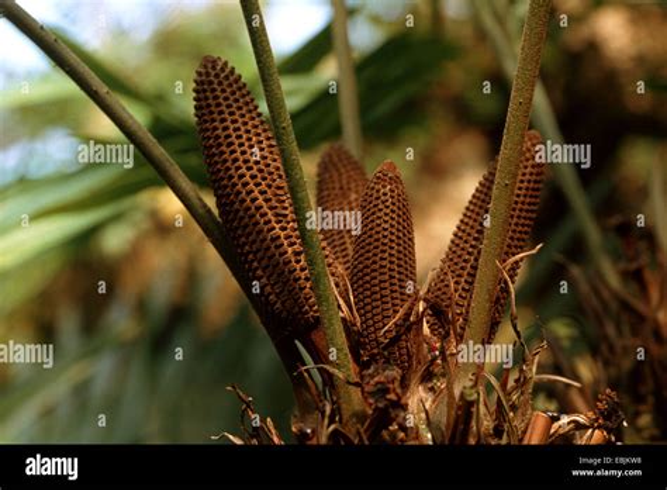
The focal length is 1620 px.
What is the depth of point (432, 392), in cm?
76.2
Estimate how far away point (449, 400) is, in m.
0.743
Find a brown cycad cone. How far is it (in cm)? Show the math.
Position in the image: (253, 200)
Opposite edges: (208, 57), (296, 335)
Apparent span = sqrt((296 - 208)**2 + (335 - 57)**2) = 292 px
Real span ~ 14.0 cm
Depth = focal length * real span / apparent span = 1620 * 14.0 / 292 = 77.7 cm
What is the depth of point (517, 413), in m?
0.767
